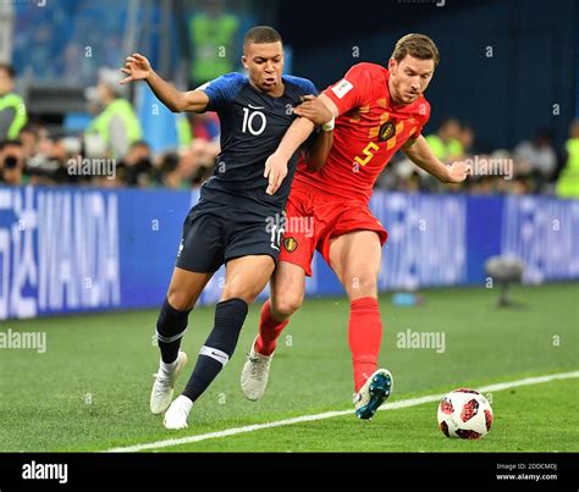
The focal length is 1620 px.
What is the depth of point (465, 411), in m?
8.992
